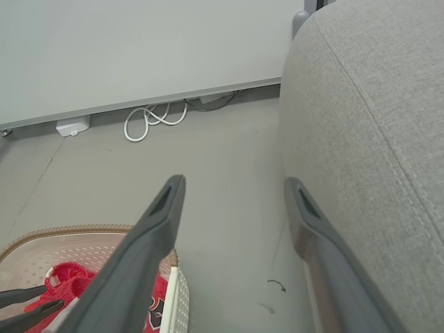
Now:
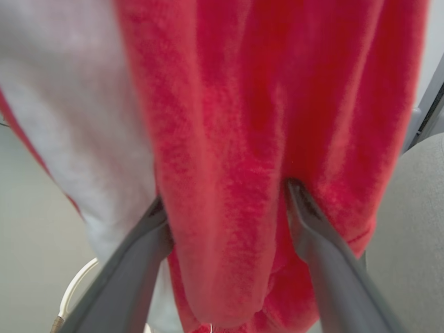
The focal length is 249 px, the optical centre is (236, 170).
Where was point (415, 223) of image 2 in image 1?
[302, 104]
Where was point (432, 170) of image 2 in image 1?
[307, 44]
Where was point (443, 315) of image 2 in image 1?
[338, 180]
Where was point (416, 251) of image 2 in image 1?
[307, 130]
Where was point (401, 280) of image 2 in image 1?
[303, 170]
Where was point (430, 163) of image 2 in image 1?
[306, 39]
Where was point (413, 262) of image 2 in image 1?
[307, 144]
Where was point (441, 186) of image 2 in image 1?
[316, 53]
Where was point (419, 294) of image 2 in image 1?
[317, 173]
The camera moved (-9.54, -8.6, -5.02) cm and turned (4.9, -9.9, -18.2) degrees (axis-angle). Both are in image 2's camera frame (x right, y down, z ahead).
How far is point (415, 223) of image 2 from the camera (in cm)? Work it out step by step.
Match in image 1: (302, 104)
Lens distortion: small
Without the rotation = (302, 104) rotated by (-4.9, 9.9, 18.2) degrees = (364, 154)
Shift in y = 154 − 223 = -69 px
Pixels from centre = 154 − 170 = -16 px
Depth = (focal length × move down − pixels from centre × move ahead) ÷ shift = (249 × (-8.6) − (-16) × (-5.02)) ÷ (-69) = (-2141.4 − 80.32) ÷ (-69) = -2221.72 ÷ (-69) = 32.2 cm
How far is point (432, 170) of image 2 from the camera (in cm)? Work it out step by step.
Match in image 1: (307, 44)
Lens distortion: too large to triangulate
Depth ≈ 33.8 cm
